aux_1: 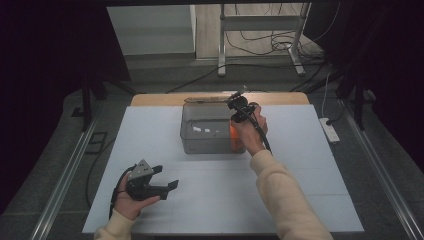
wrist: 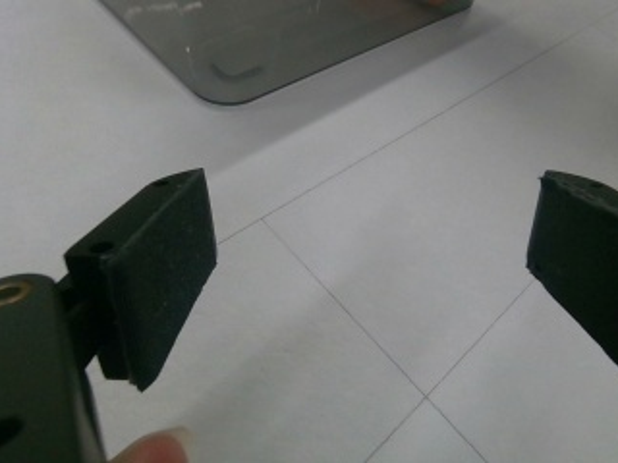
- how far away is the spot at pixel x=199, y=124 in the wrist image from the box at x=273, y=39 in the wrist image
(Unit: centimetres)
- around 8.0 cm
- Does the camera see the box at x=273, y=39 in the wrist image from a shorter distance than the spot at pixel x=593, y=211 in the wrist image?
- nope
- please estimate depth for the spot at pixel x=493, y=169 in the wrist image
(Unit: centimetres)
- around 20.6 cm
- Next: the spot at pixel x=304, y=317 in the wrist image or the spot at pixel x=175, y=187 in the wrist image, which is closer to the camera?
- the spot at pixel x=175, y=187 in the wrist image
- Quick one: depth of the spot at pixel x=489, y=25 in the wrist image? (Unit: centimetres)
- around 28.5 cm
